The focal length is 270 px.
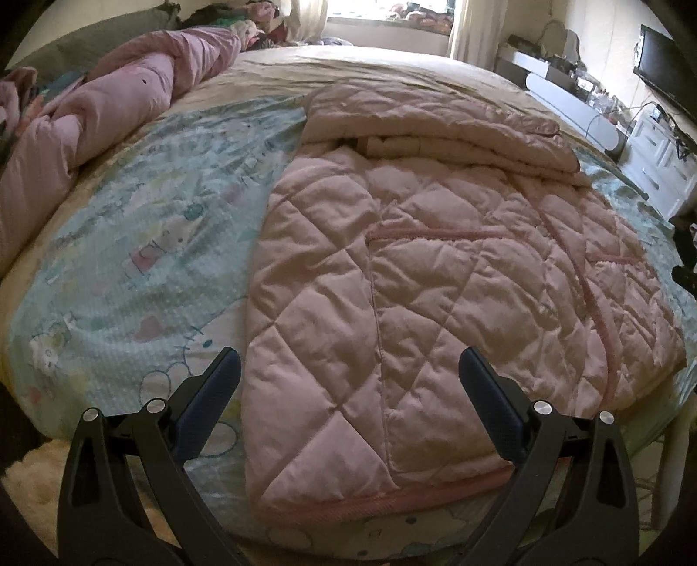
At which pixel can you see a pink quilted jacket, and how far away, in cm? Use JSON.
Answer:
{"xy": [436, 283], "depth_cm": 16.8}

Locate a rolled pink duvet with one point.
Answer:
(109, 109)

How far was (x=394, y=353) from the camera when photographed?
150 mm

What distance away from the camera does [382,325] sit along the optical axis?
0.158 metres

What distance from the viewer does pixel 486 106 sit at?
1.111 feet

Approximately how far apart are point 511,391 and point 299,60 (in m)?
1.208

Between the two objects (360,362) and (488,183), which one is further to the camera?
(488,183)

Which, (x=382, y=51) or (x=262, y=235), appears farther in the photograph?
(x=382, y=51)

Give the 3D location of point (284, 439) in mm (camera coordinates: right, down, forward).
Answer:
(-34, 86, 122)

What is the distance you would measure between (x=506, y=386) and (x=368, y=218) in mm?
158

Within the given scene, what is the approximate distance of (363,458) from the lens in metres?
0.119

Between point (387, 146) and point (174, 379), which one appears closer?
point (174, 379)

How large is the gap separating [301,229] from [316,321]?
74 mm

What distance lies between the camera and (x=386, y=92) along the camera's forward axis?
0.319 metres

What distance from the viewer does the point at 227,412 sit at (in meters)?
0.149

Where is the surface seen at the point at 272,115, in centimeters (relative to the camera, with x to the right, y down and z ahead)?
(-14.1, -30.7, 42.7)

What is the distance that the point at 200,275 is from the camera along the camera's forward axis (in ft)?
0.693

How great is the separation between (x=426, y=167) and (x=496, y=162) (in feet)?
0.372

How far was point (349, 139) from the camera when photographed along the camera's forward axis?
0.956 ft

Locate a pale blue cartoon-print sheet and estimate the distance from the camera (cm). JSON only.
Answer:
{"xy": [144, 244], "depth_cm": 23.7}
